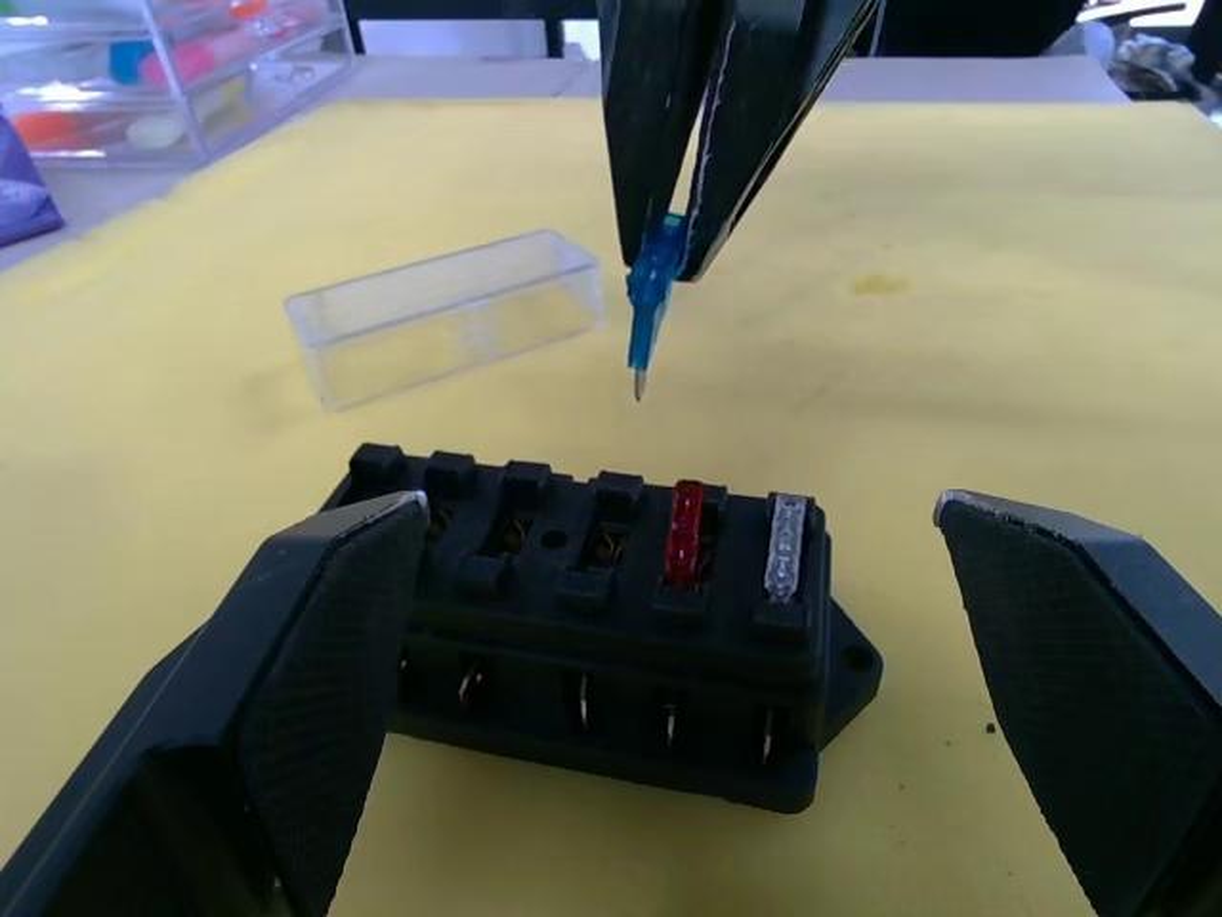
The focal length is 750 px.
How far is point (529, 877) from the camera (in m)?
0.110
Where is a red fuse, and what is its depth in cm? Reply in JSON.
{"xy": [680, 564], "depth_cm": 11.8}
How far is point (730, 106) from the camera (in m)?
0.096
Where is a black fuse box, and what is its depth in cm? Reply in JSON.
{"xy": [613, 625], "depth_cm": 11.4}
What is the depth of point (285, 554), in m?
0.075
